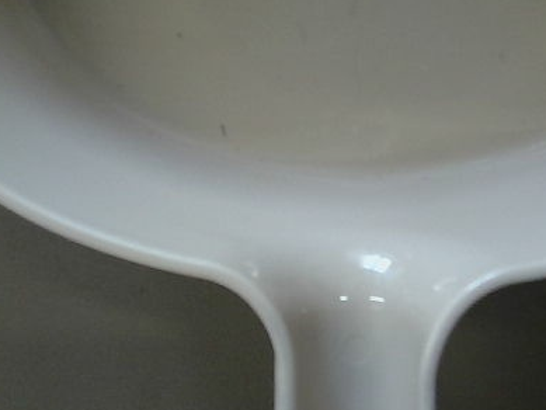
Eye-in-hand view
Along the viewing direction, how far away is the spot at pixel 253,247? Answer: In camera coordinates, the spot at pixel 253,247 has a depth of 14 cm.
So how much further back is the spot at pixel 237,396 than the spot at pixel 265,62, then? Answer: The spot at pixel 237,396 is farther from the camera than the spot at pixel 265,62 by 3 cm.
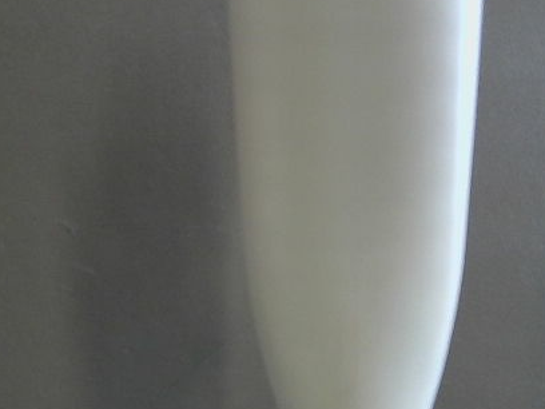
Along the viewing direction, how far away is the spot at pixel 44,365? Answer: In camera coordinates, the spot at pixel 44,365 has a depth of 28 cm.
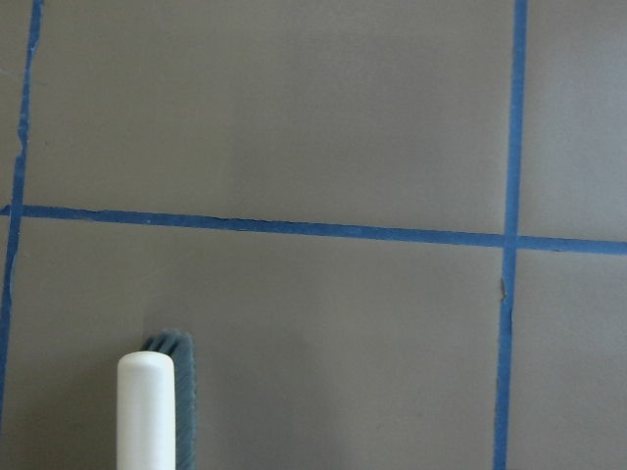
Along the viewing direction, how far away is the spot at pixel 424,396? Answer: In camera coordinates, the spot at pixel 424,396 has a depth of 35 cm.
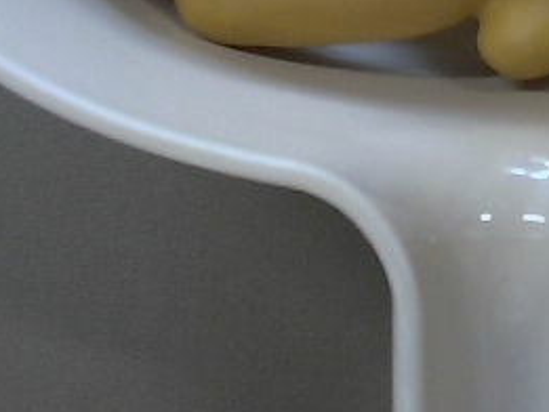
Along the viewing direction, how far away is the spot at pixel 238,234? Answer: In camera coordinates, the spot at pixel 238,234 has a depth of 20 cm.
